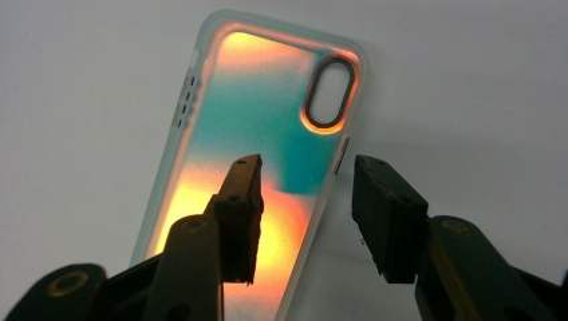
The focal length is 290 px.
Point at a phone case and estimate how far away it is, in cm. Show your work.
Pixel: (261, 58)
Endpoints: (166, 143), (327, 191)
Span in the image = √((327 - 166)² + (191 - 143)²) = 168 px
True span ≈ 7.8 cm
Depth = focal length · true span / span in the image = 290 · 7.8 / 168 = 13.5 cm
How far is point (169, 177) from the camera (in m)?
0.138
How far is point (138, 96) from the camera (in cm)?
13.9
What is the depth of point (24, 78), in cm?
15.0
